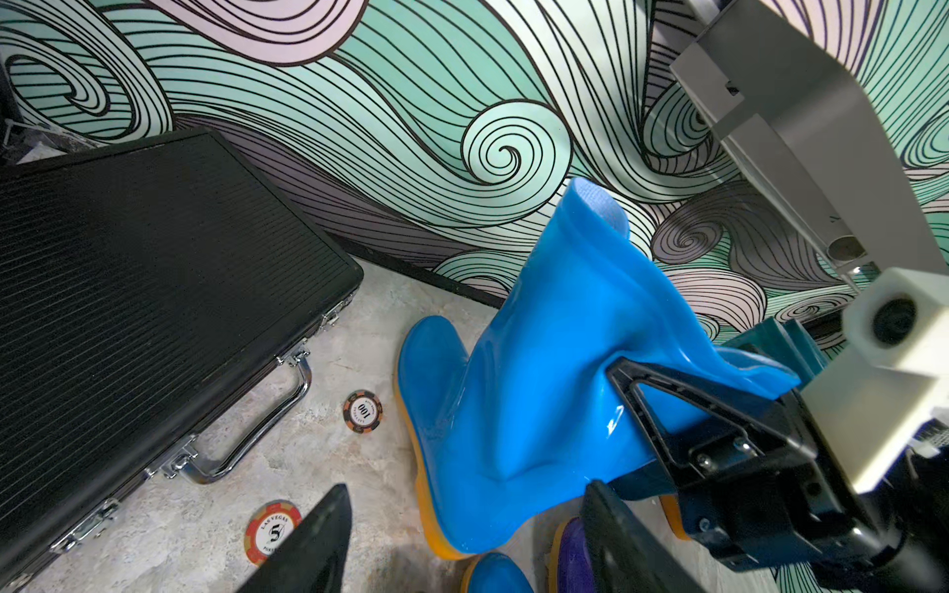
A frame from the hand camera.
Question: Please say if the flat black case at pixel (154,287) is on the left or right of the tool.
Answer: left

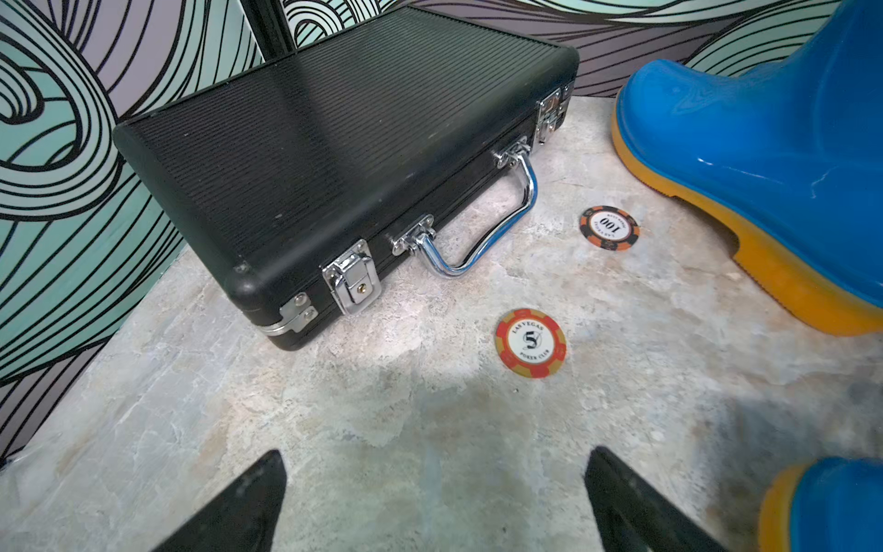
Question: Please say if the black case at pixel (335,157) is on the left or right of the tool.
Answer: left

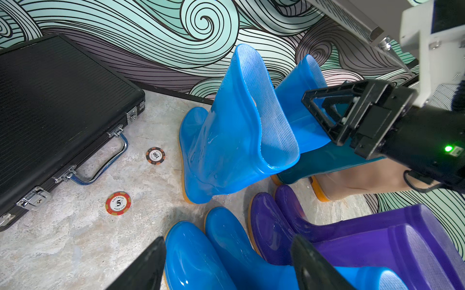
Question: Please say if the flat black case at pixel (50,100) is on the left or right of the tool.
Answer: left

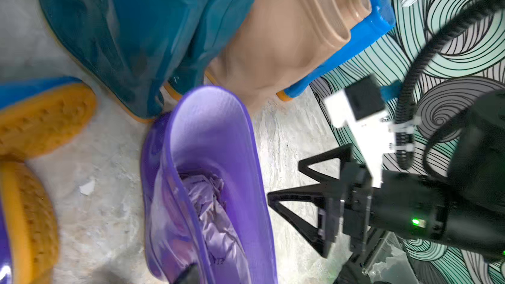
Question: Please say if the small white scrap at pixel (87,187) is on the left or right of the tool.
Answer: left

